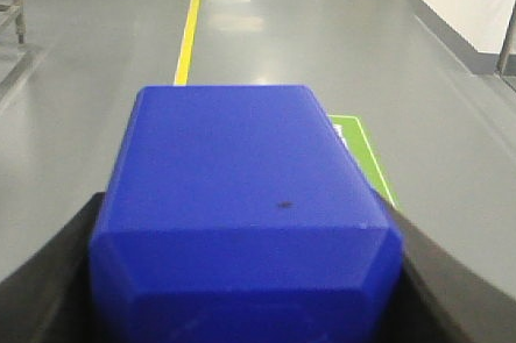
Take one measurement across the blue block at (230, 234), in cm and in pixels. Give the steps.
True size ≈ 4.7 cm
Edges: (91, 238), (398, 231)
Size in pixels = √((398 − 91)² + (238 − 231)²) = 307 px
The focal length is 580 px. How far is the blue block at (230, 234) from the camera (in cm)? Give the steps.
Distance from the camera = focal length × true size ÷ size in pixels = 580 × 4.7 ÷ 307 = 8.9 cm
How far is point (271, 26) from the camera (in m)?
3.346
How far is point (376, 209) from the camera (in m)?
0.094
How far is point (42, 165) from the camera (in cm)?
190.3
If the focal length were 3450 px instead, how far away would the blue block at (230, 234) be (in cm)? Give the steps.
Distance from the camera = focal length × true size ÷ size in pixels = 3450 × 4.7 ÷ 307 = 52.8 cm
